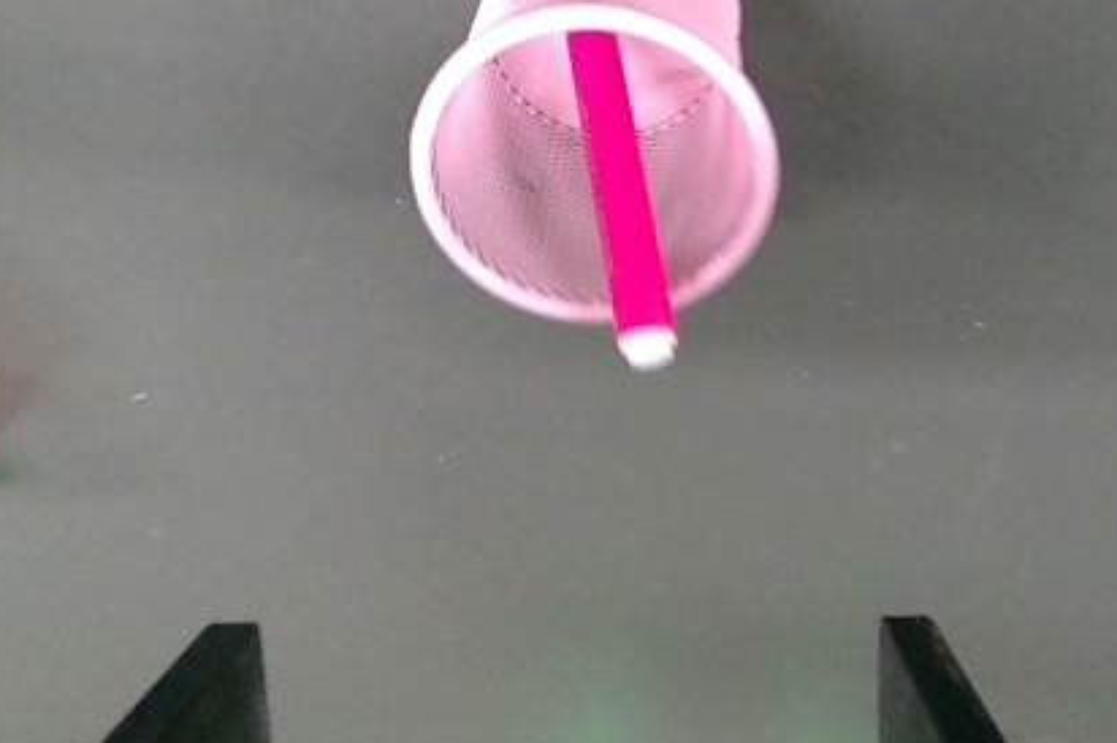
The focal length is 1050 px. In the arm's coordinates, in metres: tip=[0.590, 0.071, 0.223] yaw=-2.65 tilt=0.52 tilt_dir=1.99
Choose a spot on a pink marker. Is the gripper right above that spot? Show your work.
Pink marker: at (638, 280)
Spot straight below the gripper: (619, 237)
Gap right in the image ≈ 0.006 m
Gap up in the image ≈ -0.008 m
Image right, in the arm's axes = (cos(yaw), sin(yaw)) = (cos(-2.65), sin(-2.65)) = (-0.882, -0.472)
Image up, in the arm's axes = (-sin(yaw), cos(yaw)) = (0.472, -0.882)
Move = gap right · image right + gap up · image up = 0.006 · (-0.882, -0.472) + (-0.008) · (0.472, -0.882) = (-0.009, 0.004) m
Target = tip + move = (0.590, 0.071) + (-0.009, 0.004) = (0.581, 0.075) m
Length of the move = √((-0.009)² + 0.004²) = 0.010 m
Lined up (within 0.02 m)? 0.010 < 0.02, so yes
